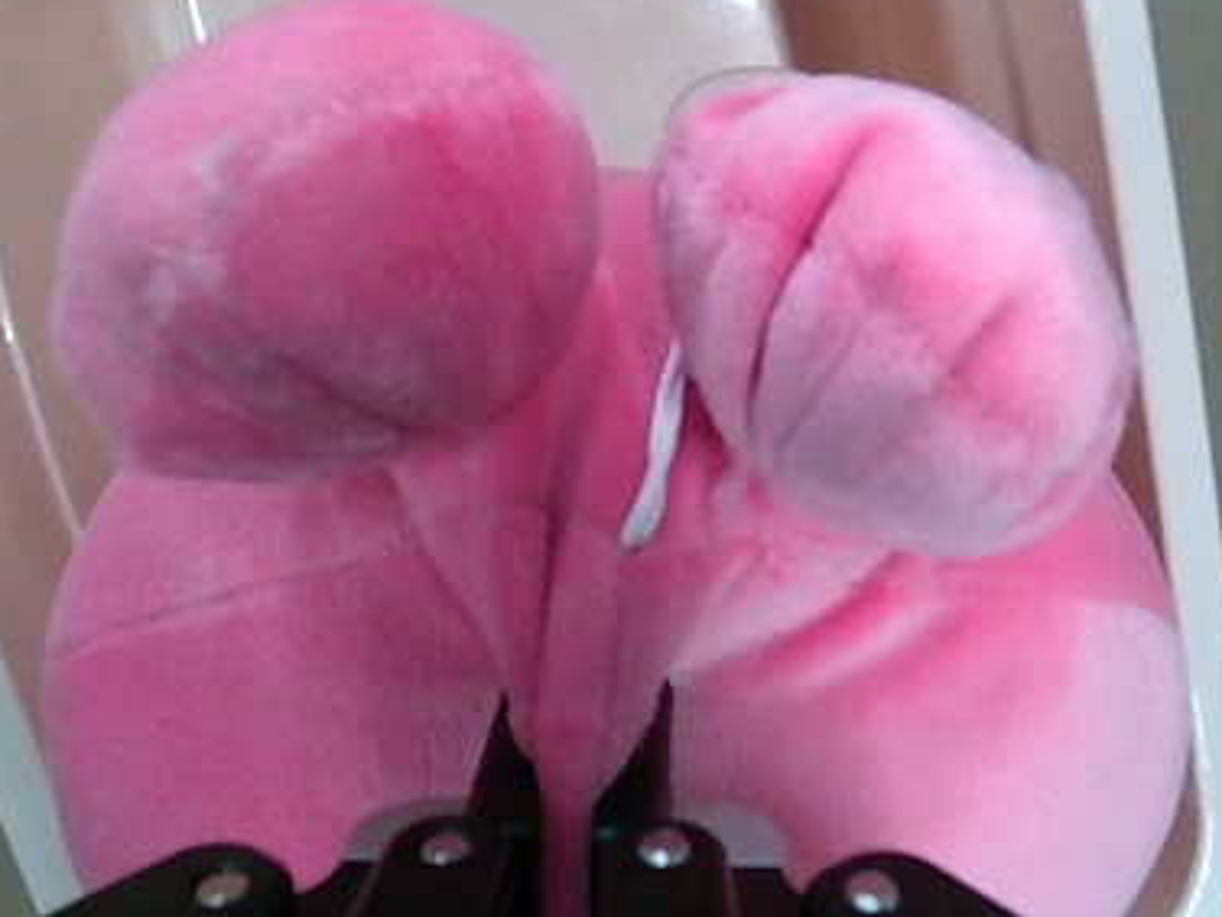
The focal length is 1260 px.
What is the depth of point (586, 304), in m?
0.163
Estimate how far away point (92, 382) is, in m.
0.145
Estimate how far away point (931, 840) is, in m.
0.148
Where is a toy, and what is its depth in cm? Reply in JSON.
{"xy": [385, 343], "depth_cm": 14.5}
